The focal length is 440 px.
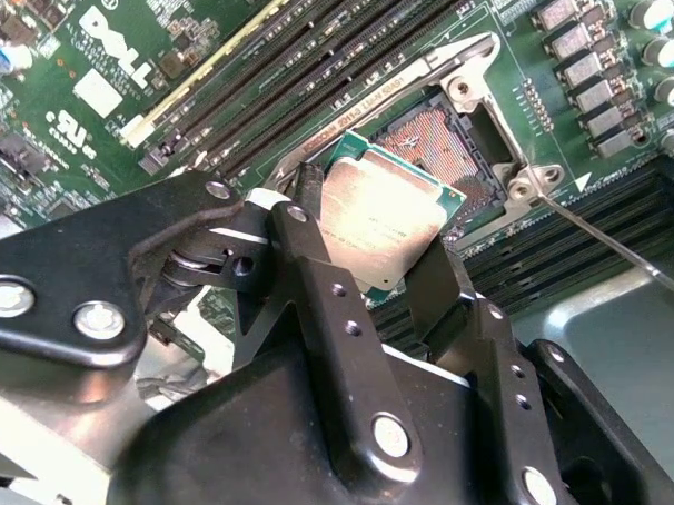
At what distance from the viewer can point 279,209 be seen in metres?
0.11

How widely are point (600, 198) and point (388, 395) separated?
14.2cm

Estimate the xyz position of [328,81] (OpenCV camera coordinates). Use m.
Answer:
(-0.003, -0.057, 0.147)

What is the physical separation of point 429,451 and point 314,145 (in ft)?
0.38

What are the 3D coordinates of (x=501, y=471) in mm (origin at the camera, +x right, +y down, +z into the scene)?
(25, 34, 67)

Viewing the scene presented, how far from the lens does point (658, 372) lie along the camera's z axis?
16.1cm

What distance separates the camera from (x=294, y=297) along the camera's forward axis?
85 mm

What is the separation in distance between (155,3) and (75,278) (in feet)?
0.36

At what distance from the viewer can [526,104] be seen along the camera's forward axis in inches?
5.94

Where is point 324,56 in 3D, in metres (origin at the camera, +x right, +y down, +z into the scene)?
(-0.004, -0.063, 0.141)

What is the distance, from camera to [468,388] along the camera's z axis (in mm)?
90

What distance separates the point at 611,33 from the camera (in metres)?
0.14

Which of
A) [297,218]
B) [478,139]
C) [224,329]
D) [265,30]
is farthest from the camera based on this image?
[224,329]

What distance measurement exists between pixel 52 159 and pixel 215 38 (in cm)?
8.2

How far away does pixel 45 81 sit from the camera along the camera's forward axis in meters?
0.15

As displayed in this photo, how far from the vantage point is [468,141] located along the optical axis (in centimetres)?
15.6

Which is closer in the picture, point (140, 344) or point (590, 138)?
point (140, 344)

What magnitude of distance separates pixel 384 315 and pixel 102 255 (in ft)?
0.50

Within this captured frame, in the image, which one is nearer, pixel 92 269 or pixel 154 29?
pixel 92 269

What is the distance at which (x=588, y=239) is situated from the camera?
17.9 centimetres

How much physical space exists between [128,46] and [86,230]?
100 millimetres

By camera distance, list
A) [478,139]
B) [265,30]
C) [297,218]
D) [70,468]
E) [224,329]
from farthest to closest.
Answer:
[224,329] > [478,139] > [265,30] > [297,218] > [70,468]
